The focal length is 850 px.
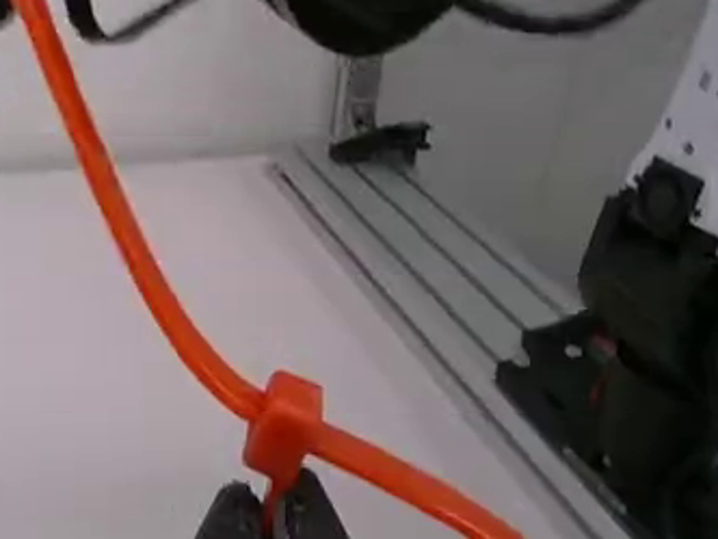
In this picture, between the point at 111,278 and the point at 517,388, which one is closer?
the point at 517,388

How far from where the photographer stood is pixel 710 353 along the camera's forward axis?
0.406 meters

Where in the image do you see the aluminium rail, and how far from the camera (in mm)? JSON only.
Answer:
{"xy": [507, 425], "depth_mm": 537}

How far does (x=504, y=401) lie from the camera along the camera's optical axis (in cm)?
54.9

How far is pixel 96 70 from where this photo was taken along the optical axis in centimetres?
81.8

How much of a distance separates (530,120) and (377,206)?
390mm

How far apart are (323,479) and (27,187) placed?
462 mm

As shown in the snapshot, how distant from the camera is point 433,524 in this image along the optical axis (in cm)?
48.8

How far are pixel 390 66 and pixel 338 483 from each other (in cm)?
56.8

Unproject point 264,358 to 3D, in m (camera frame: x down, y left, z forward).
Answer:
(0.062, 0.068, 0.602)

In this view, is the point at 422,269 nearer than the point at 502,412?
No

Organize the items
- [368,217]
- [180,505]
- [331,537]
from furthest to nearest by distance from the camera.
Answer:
[368,217] → [180,505] → [331,537]

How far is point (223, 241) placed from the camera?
746mm

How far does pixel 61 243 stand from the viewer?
707 mm

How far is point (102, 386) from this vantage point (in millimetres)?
551

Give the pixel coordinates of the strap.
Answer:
(57, 76)

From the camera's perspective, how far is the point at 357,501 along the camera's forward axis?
0.495 m

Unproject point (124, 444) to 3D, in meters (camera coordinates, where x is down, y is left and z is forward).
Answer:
(0.106, 0.142, 0.506)

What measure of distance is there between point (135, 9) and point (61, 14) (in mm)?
74
